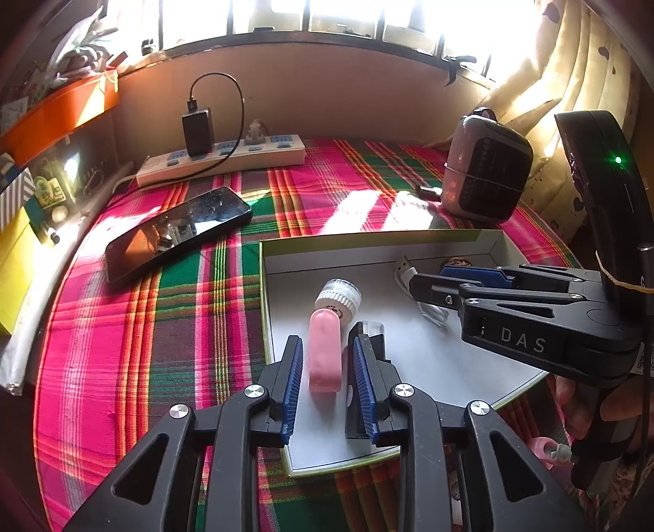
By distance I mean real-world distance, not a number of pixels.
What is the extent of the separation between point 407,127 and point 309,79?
228mm

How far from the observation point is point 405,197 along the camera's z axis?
0.972 feet

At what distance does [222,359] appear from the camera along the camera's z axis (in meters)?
0.149

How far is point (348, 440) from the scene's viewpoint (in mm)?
121

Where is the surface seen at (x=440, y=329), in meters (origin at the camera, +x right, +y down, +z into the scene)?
(0.087, 0.039, 0.175)

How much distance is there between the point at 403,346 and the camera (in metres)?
0.165

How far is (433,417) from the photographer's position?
0.208 feet

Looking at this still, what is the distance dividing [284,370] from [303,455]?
0.065 meters

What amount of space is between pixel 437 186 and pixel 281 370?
1.171 ft

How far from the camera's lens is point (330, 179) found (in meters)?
0.306

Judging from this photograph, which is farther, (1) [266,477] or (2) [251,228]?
(2) [251,228]

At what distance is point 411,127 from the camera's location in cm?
44.9

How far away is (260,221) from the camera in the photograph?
24.0cm

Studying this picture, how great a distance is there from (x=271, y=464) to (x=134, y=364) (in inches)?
4.60

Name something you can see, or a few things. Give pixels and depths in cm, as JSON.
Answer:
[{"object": "box", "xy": [413, 240], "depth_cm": 20.0}, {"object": "white-capped jar", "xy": [338, 298], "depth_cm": 15.3}]

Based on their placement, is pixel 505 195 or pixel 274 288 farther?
pixel 505 195

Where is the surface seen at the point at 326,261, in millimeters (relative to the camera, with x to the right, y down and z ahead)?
(0, -13, 196)

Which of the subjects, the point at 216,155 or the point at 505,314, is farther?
the point at 216,155
